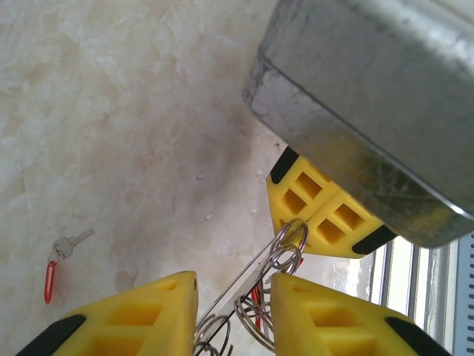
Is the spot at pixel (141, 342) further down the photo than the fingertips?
yes

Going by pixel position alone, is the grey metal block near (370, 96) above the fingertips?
yes

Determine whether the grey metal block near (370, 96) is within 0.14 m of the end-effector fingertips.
yes

